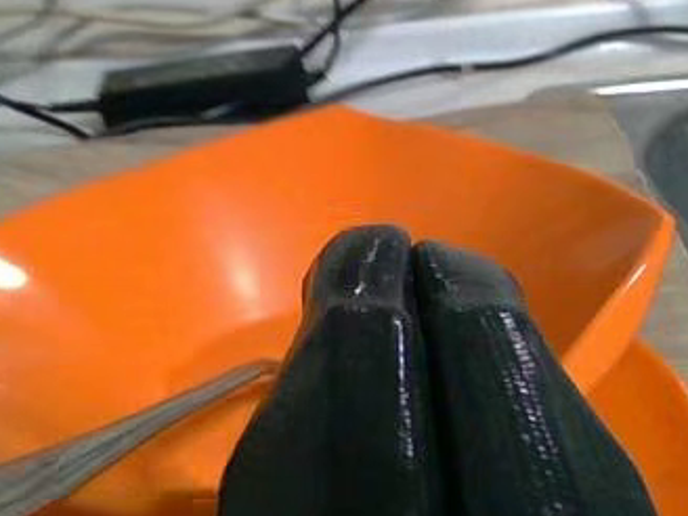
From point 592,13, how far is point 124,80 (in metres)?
0.320

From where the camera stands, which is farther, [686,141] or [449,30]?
[449,30]

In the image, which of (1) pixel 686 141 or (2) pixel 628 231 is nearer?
(2) pixel 628 231

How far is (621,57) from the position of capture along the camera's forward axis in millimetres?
571

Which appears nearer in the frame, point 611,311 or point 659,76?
point 611,311

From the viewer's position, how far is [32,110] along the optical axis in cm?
55.7

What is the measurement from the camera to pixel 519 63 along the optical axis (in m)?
0.573

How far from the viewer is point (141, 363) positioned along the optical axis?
10.77 inches

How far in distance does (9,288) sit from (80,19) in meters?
0.367

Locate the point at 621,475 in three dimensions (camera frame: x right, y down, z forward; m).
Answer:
(0.021, 0.016, 0.066)

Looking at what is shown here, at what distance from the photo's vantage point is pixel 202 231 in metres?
0.304

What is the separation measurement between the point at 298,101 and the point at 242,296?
26.9cm

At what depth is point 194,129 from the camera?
49.2cm

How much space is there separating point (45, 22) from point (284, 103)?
0.180 metres

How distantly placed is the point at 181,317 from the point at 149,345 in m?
0.015

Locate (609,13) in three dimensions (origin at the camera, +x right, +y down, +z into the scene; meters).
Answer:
(0.184, -0.169, 0.577)

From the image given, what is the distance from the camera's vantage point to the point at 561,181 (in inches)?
10.27

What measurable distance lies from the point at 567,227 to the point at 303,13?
35.8 cm

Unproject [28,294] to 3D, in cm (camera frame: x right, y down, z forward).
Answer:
(-9.6, 1.1, 25.8)

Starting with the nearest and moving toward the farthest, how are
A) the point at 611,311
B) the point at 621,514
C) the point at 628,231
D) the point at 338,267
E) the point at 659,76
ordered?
the point at 621,514 → the point at 338,267 → the point at 611,311 → the point at 628,231 → the point at 659,76

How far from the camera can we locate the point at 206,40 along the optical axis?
0.569 m

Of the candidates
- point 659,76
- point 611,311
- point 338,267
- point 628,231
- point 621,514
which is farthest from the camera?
point 659,76

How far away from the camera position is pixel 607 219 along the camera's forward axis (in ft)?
0.777
